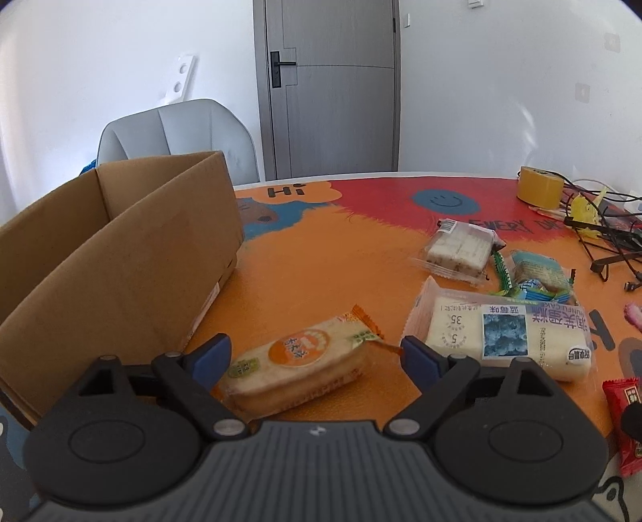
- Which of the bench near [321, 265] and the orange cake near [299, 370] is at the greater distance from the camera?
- the bench
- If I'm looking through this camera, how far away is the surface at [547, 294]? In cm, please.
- Estimated at 15.1 cm.
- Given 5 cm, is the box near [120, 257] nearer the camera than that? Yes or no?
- no
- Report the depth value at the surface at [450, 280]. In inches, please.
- The surface at [450, 280] sits about 8.8 in away.
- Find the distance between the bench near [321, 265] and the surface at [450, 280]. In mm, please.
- 107 mm or so.
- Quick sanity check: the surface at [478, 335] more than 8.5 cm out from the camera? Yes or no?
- yes
